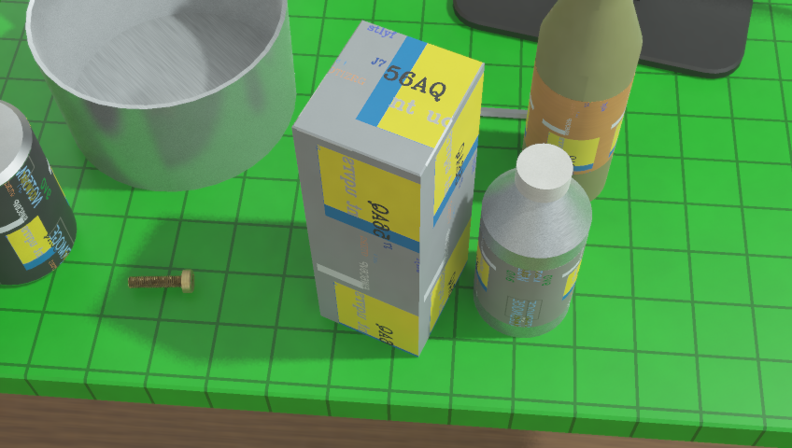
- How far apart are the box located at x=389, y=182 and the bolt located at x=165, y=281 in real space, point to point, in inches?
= 9.1
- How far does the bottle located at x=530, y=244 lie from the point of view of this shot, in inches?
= 23.5
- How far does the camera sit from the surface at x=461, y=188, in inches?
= 23.9
